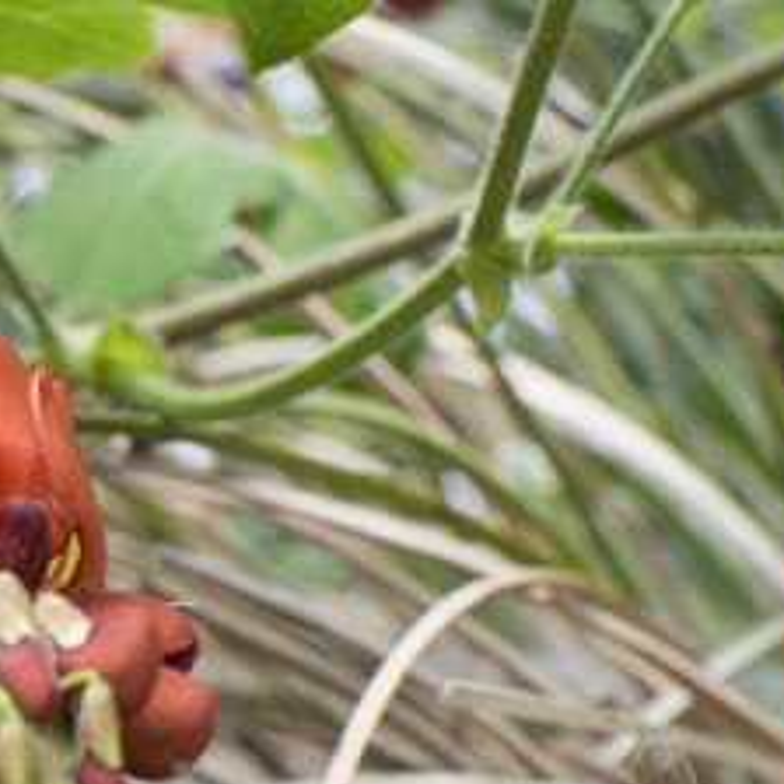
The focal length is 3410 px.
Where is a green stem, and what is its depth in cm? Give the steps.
Location: (302, 372)
Edge pixels: (138, 407), (460, 285)
Apparent size = √((460 − 138)² + (407 − 285)²) = 344 px
Actual size ≈ 2.7 cm
Depth = focal length × actual size / apparent size = 3410 × 2.7 / 344 = 26.8 cm
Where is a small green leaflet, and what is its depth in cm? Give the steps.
Location: (141, 215)
Edge pixels: (26, 267), (271, 152)
Apparent size = √((271 − 26)² + (267 − 152)²) = 271 px
Actual size ≈ 3.0 cm
Depth = focal length × actual size / apparent size = 3410 × 3.0 / 271 = 37.7 cm
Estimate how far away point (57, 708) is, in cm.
21.8
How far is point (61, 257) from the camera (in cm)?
37.8
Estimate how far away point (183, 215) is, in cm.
37.1
